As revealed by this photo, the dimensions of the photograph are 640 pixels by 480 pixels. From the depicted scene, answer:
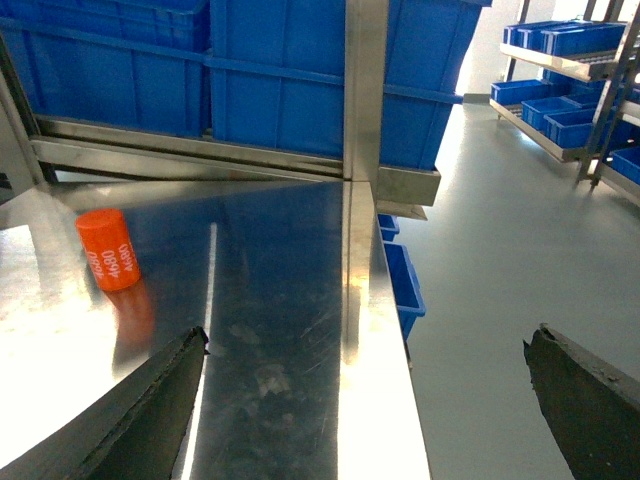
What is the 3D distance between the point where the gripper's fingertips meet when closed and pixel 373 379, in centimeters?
26.8

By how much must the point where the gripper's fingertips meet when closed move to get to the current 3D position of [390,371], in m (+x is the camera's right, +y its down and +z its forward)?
(0.049, 0.086, 0.257)

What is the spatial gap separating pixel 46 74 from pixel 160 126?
0.749ft

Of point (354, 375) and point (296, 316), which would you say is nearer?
point (354, 375)

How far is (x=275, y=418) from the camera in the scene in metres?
0.316

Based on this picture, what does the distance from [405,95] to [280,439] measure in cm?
63.8

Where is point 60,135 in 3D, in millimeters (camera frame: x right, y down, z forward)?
(-510, -220, 768)

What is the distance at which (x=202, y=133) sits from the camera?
861 mm

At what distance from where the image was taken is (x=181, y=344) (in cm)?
9.3

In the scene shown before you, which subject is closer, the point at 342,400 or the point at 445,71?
the point at 342,400

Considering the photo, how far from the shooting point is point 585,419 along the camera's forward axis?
3.20 inches

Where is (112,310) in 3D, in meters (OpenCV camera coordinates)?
(-0.227, 0.065, 0.427)

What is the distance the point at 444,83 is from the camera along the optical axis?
729 millimetres

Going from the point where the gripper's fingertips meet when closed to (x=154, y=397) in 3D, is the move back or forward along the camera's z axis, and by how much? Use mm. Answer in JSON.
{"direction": "back", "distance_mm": 21}

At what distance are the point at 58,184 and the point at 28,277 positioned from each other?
1.081 ft

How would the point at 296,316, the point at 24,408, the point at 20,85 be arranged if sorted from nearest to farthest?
the point at 24,408 → the point at 296,316 → the point at 20,85

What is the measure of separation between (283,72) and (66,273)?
1.581 ft

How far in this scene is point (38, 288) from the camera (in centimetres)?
45.9

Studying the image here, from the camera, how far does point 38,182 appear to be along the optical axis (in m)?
0.758

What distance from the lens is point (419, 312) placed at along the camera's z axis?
1.012 m

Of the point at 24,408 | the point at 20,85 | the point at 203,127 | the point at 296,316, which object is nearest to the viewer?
the point at 24,408

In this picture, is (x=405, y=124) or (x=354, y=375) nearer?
(x=354, y=375)

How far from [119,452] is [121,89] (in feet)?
2.939

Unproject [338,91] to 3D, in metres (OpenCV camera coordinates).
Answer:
(0.024, -0.292, 0.739)

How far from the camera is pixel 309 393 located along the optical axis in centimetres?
33.7

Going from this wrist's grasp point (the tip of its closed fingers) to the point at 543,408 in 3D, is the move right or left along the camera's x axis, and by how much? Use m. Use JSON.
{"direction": "right", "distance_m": 0.042}

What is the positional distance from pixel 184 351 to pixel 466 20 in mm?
758
